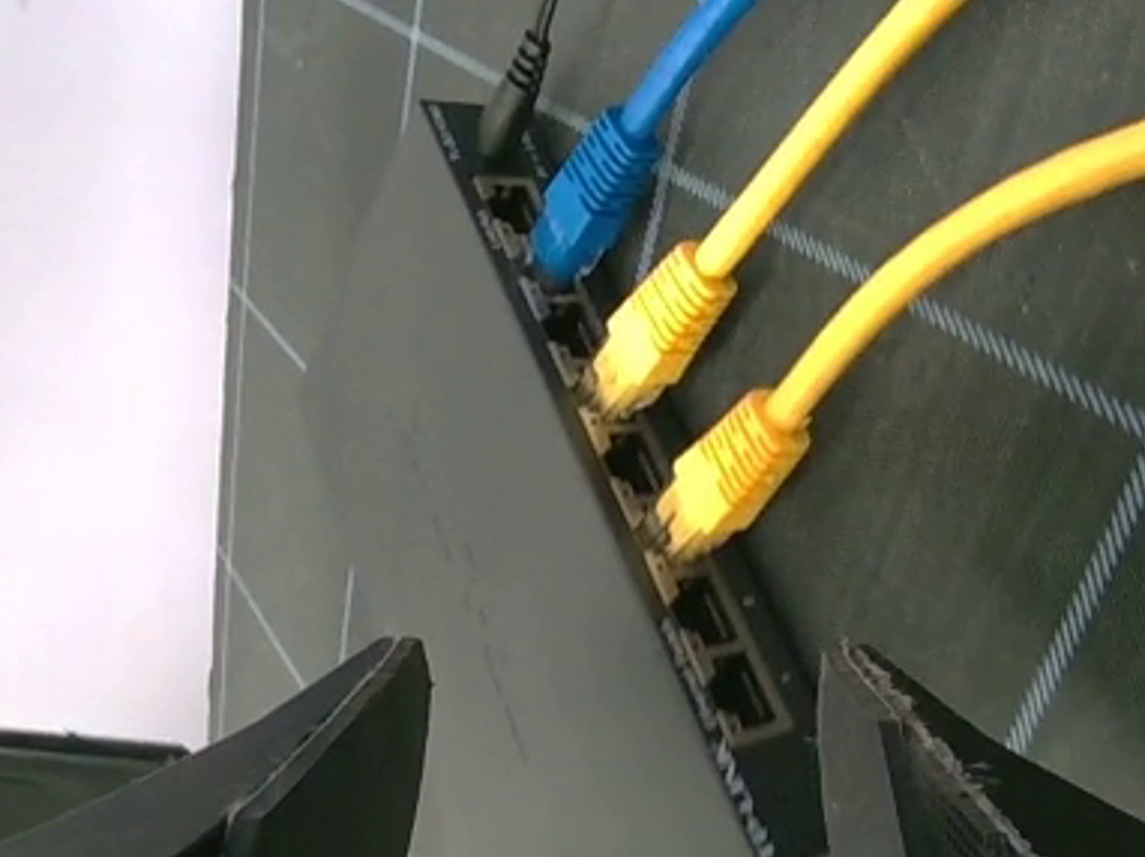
<question>Before I do anything, I need to know how wide the yellow plug at (732,474) is. Report lengths in mm. Digits only.</question>
<answer>14</answer>
